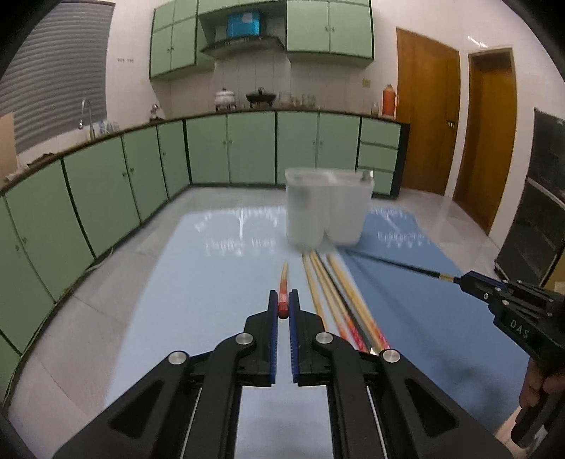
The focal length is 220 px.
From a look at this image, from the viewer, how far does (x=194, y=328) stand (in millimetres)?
237

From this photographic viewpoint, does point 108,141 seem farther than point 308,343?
Yes

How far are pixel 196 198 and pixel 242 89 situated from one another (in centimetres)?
134.7

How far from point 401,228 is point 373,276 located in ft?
0.670

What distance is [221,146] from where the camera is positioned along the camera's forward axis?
1871mm

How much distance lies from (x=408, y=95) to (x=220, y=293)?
264.4 centimetres

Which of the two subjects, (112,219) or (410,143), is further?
(410,143)

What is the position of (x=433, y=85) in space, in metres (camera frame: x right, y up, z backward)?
(1.720, 1.762, -1.527)

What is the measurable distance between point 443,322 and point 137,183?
1.775 meters

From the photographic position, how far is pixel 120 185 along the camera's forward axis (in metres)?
1.138

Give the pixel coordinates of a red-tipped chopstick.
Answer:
(283,293)

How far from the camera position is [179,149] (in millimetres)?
1799

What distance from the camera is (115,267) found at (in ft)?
3.433

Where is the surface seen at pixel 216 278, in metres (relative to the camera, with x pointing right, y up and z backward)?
(-0.100, -0.058, -0.315)

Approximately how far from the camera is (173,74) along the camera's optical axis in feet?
5.418

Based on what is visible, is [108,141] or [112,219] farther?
[112,219]

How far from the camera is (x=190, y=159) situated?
6.493 feet

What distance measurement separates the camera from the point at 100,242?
3.387 ft
